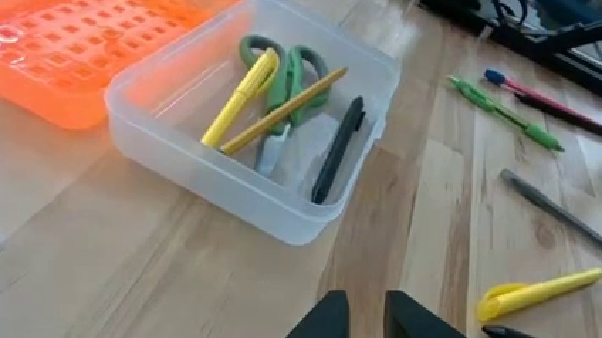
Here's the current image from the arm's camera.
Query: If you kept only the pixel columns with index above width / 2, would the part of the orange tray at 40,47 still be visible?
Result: no
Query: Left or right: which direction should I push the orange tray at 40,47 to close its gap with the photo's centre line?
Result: right
